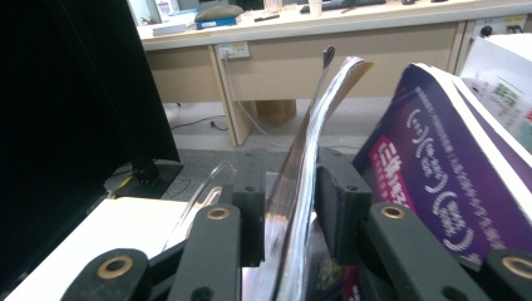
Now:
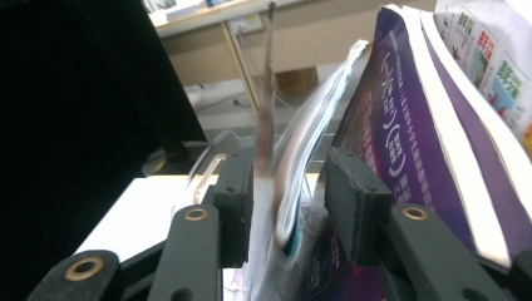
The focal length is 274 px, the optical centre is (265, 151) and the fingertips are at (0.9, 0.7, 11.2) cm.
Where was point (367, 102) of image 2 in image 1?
[388, 154]
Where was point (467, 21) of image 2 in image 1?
[508, 93]
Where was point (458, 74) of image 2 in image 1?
[510, 139]
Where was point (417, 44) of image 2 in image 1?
[459, 107]
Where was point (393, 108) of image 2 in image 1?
[440, 172]
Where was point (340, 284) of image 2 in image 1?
out of view
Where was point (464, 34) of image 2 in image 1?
[504, 105]
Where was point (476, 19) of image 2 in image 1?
[522, 94]
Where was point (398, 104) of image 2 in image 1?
[448, 169]
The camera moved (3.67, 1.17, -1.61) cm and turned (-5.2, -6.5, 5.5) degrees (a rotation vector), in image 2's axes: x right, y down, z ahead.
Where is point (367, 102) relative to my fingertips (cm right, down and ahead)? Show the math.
Match in image 1: (388, 154)
Lens distortion: small
Corrected for the turn = (388, 154) rotated by (5.2, 6.5, -5.5) degrees = (427, 114)
Parallax in x = 427 - 367 = 60 px
Pixels from centre = 427 - 265 = 162 px
Depth = (focal length * move right - pixels from centre * move ahead) / parallax = (274 * 3.67 - 162 * (-1.61)) / 60 = (1005.58 - (-260.82)) / 60 = 1266.4 / 60 = 21.1 cm
Right of the camera = (x - centre x) * depth / focal length = (367 - 265) * 21.1 / 274 = 7.9 cm
Down from the camera = (y - centre y) * depth / focal length = (102 - 151) * 21.1 / 274 = -3.8 cm
Offset = (right, down, depth) - fingertips = (7.9, -3.8, 21.1) - (0.9, 0.7, 11.2) = (7.0, -4.5, 9.9) cm
If I closed now, would that point be between the fingertips? no
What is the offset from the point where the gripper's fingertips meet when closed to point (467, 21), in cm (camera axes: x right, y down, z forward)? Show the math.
Match in image 1: (508, 93)
Lens distortion: small
Corrected for the turn = (508, 93) rotated by (5.2, 6.5, -5.5) degrees = (570, 29)
Parallax in x = 570 - 467 = 103 px
Pixels from centre = 570 - 265 = 305 px
Depth = (focal length * move right - pixels from centre * move ahead) / parallax = (274 * 3.67 - 305 * (-1.61)) / 103 = (1005.58 - (-491.05)) / 103 = 1496.63 / 103 = 14.5 cm
Right of the camera ~ 10.8 cm
Down from the camera ~ -7.0 cm
Offset = (right, down, depth) - fingertips = (10.8, -7.0, 14.5) - (0.9, 0.7, 11.2) = (9.9, -7.7, 3.3) cm
If I closed now, would that point be between the fingertips? no
